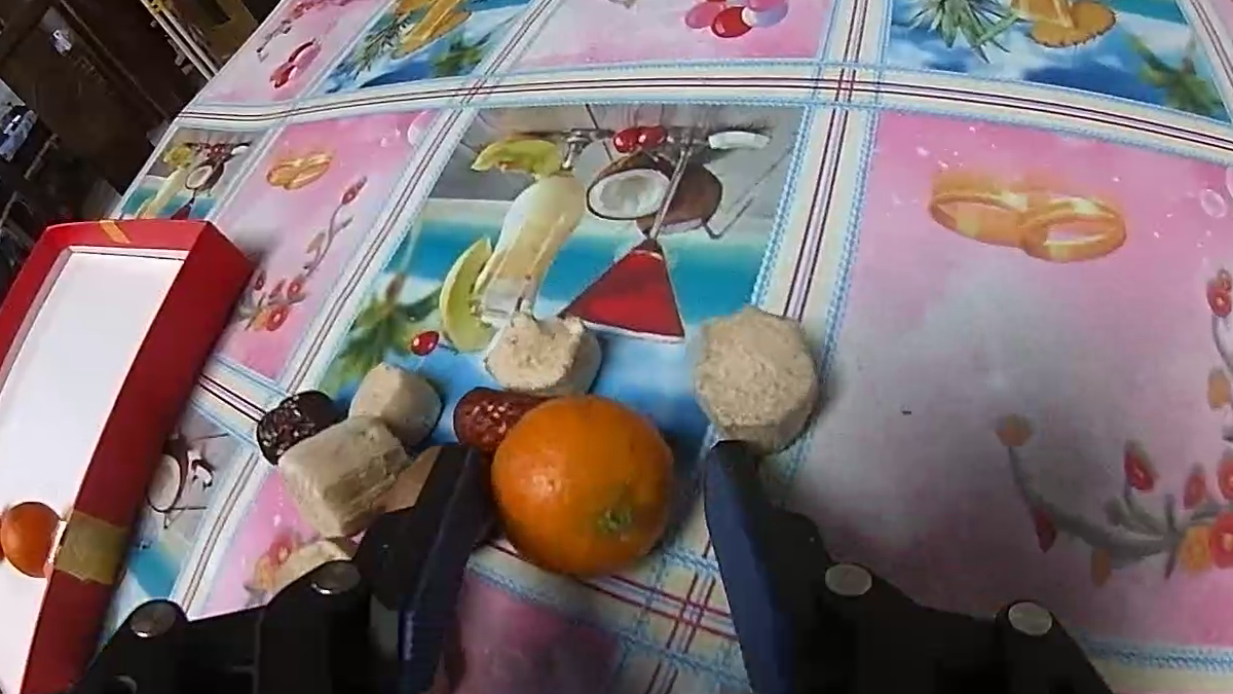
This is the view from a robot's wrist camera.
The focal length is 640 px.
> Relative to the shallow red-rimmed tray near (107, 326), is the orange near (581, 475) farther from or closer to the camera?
closer
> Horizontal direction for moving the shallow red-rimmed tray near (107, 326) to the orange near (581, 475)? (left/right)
right
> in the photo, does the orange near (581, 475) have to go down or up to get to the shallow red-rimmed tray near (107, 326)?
up
